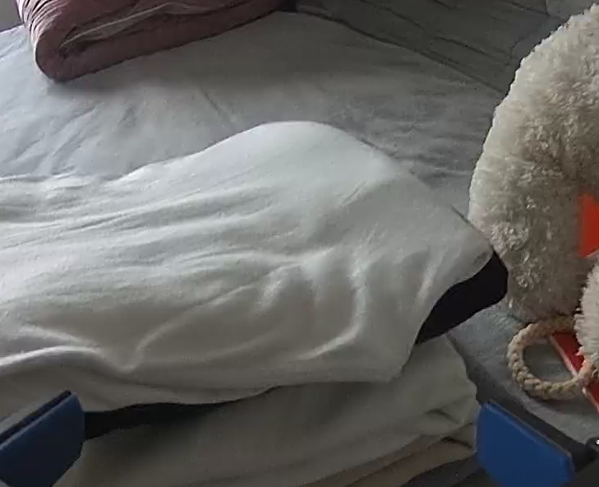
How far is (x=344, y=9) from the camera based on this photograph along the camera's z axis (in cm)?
86.8

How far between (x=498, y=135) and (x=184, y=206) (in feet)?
0.699

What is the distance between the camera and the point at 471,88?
0.582 meters

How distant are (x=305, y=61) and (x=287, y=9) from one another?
30.0 centimetres

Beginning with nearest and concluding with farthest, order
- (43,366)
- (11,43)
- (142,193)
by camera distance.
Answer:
(43,366) → (142,193) → (11,43)

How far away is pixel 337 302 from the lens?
0.181 m

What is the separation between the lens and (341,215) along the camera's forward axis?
8.19 inches

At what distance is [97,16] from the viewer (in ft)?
2.881

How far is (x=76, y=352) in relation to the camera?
15.8 centimetres

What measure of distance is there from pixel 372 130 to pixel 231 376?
0.426 meters

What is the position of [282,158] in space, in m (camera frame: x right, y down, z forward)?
(-0.007, -0.035, 0.250)

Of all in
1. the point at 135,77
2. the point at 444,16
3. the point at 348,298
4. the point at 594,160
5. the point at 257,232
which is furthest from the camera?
the point at 135,77

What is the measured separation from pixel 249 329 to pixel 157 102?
0.595m

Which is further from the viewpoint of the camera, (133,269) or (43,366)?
(133,269)

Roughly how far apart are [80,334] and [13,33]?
144.8 cm

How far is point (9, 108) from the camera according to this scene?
0.819 meters

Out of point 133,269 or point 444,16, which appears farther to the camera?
point 444,16

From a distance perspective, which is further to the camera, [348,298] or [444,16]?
[444,16]

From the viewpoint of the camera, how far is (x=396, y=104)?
593mm

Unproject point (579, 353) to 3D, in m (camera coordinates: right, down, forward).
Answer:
(0.155, 0.060, 0.309)

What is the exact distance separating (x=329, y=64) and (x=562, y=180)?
452 mm

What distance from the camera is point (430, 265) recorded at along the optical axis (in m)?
0.186

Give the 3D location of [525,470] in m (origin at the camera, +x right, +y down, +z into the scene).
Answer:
(0.042, 0.042, 0.102)
